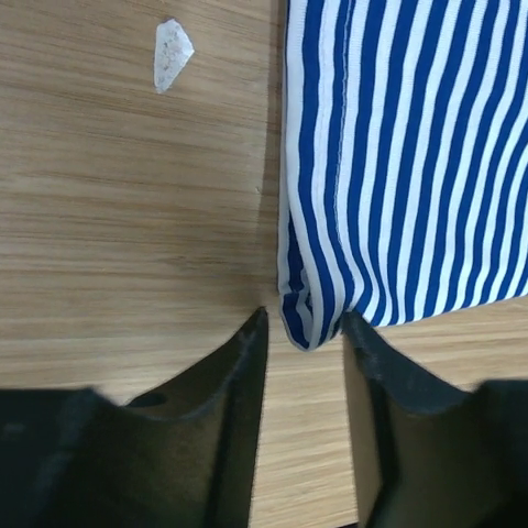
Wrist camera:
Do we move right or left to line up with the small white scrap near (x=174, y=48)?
Left.
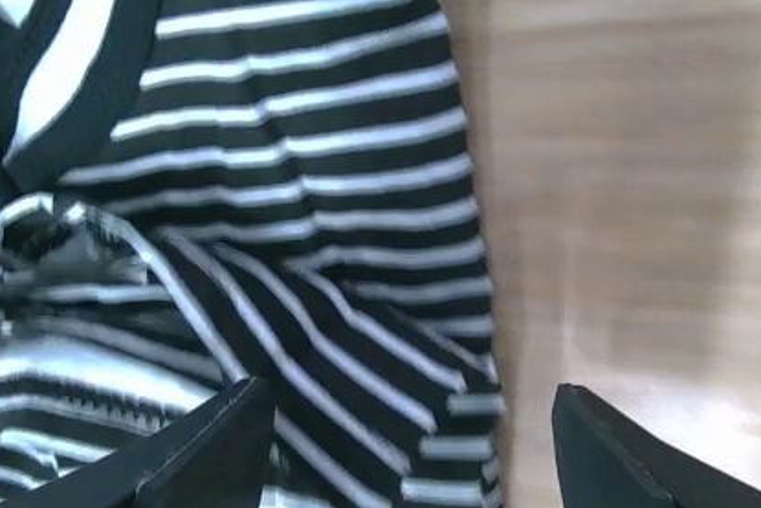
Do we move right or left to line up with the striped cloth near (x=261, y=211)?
Left.
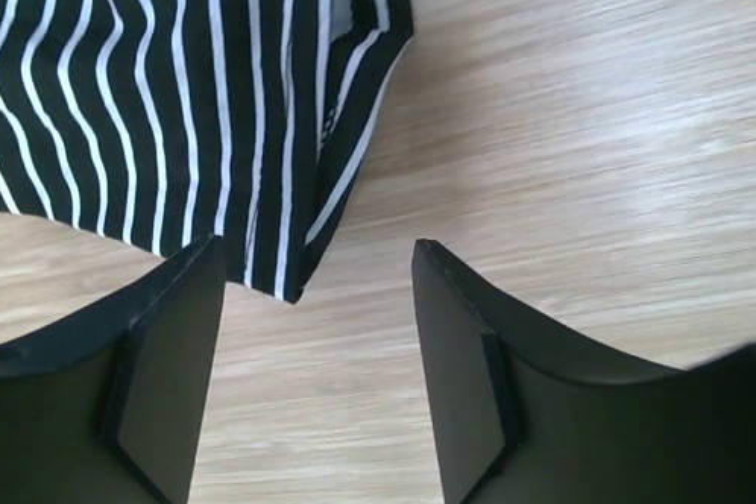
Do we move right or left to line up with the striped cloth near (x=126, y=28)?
Left.
